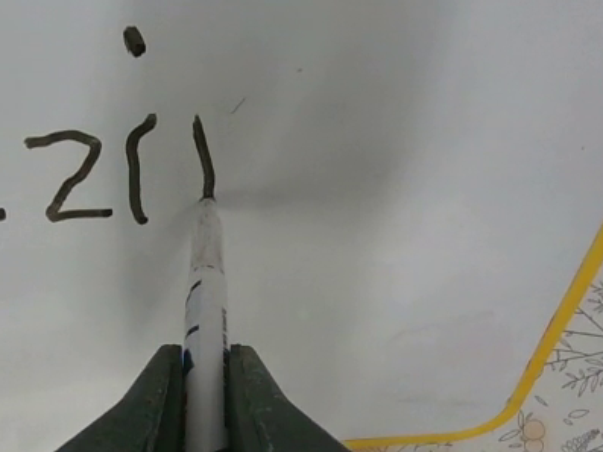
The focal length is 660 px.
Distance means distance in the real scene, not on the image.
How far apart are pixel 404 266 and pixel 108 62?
10.9 centimetres

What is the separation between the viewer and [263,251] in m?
0.195

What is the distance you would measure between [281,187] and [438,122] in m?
0.042

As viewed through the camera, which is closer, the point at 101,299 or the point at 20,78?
the point at 20,78

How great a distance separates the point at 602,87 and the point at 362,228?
0.224 feet

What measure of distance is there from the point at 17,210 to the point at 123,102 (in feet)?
0.150

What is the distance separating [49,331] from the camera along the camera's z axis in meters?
0.208

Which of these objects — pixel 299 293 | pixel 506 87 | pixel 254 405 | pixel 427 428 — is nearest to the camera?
pixel 254 405

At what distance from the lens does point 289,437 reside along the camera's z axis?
0.295 ft

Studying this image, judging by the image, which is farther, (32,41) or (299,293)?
(299,293)

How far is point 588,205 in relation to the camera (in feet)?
0.661

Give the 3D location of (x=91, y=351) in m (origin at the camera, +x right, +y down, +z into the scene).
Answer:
(-0.073, 0.043, 0.218)

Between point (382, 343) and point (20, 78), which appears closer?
point (20, 78)

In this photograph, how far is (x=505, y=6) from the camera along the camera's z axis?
15.3 cm

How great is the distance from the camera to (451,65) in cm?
16.1

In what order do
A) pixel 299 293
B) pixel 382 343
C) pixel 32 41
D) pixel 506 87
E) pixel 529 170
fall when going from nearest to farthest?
1. pixel 32 41
2. pixel 506 87
3. pixel 529 170
4. pixel 299 293
5. pixel 382 343

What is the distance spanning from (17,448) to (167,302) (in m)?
0.120

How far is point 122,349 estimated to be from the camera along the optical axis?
221 millimetres

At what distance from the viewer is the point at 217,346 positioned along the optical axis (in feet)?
0.446

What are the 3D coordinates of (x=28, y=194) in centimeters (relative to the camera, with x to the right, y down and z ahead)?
(-7.3, -0.8, 16.8)

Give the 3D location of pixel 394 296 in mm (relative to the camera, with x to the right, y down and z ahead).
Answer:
(29, 23, 219)

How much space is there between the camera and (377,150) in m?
0.176

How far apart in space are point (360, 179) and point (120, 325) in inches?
3.63
